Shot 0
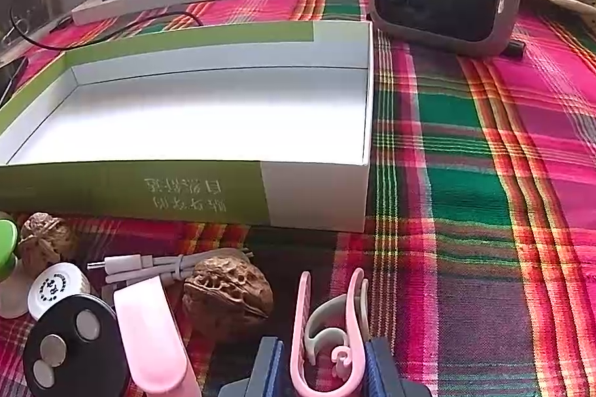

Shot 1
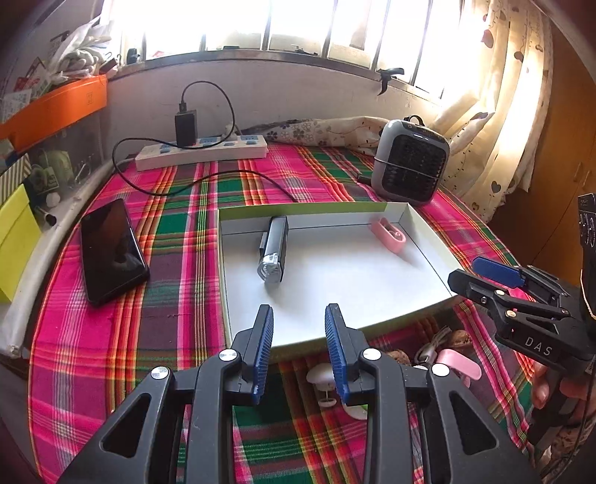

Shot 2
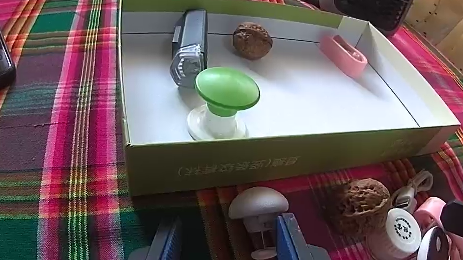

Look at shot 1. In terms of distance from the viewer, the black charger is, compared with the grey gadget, farther.
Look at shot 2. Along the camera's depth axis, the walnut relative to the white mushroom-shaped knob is farther.
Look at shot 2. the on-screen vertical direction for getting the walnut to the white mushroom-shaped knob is down
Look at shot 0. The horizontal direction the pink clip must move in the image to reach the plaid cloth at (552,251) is right.
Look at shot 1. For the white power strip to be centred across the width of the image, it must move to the right.
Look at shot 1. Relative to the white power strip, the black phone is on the left in the image.
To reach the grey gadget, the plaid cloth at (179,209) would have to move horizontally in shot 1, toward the right.
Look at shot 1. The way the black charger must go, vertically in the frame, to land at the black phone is down.
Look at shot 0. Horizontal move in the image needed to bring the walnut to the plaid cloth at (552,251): right.
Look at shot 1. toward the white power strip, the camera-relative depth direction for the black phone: farther
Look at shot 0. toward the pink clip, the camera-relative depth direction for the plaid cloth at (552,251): closer
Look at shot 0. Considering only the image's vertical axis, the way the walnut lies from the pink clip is up.
